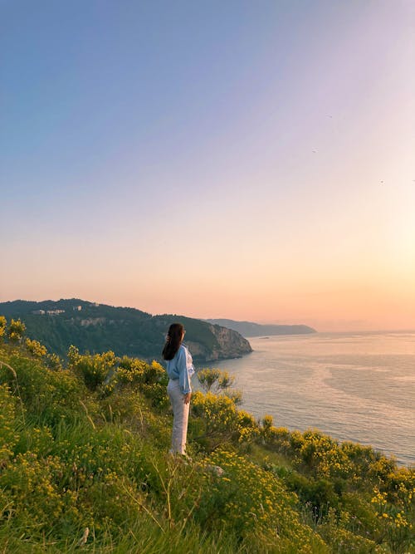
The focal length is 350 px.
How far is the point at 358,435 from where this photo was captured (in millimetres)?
40219

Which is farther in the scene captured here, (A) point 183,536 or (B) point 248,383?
(B) point 248,383

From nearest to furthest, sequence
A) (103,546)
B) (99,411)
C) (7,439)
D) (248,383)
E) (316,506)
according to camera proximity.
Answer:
(103,546) → (7,439) → (99,411) → (316,506) → (248,383)

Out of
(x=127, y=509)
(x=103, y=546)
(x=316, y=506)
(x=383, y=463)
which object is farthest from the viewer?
(x=383, y=463)

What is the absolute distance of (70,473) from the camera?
9.17 feet

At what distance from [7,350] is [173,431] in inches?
231

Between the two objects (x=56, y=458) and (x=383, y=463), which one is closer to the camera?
(x=56, y=458)

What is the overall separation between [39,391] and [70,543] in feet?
11.0

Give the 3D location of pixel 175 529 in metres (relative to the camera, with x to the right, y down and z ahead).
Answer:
(-0.20, 1.59, 2.18)

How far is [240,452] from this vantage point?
43.4 feet

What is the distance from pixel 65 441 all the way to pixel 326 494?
25.8 ft

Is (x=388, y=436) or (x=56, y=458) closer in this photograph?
(x=56, y=458)

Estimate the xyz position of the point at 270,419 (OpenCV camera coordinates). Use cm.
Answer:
(438, 998, 2417)

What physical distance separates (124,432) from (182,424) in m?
2.31

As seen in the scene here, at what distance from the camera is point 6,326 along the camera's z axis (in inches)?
565

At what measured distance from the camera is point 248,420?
21797 millimetres

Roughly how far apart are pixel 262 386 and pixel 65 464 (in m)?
71.8

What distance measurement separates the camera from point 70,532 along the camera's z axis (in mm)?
2049

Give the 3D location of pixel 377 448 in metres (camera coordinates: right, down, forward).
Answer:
(17.71, 17.84, 36.06)

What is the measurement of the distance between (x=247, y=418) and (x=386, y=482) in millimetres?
8024

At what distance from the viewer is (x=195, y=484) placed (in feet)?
9.88

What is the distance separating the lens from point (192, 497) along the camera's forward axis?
2.80m

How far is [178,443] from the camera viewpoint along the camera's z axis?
6.06 meters
